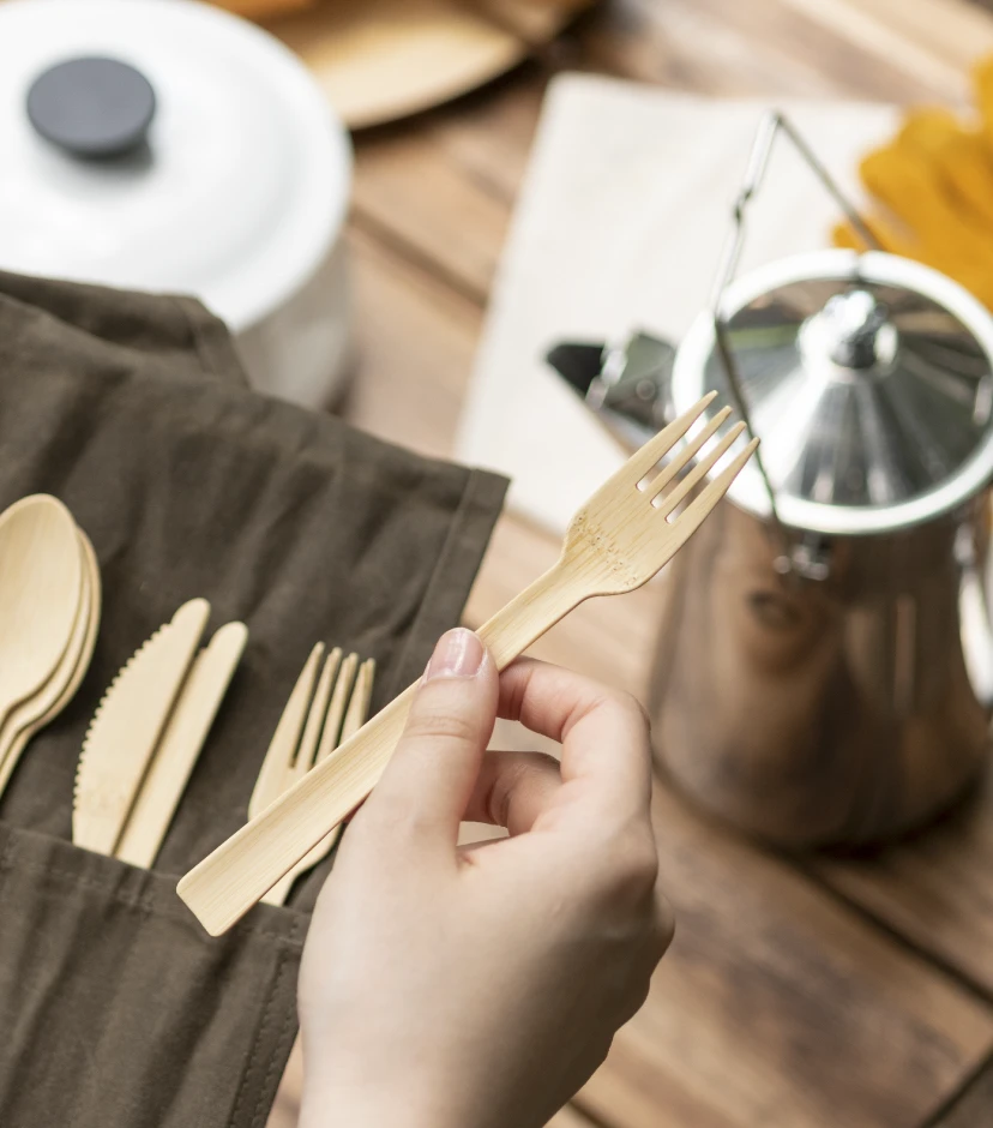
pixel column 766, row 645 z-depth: 0.625 metres
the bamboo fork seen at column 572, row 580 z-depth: 0.491 metres
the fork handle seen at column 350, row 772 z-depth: 0.480 metres
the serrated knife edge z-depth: 0.520 metres
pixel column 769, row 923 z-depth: 0.694 metres
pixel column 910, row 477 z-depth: 0.559 metres
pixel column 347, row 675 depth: 0.527 metres
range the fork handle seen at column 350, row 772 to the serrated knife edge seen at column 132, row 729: 0.069 metres
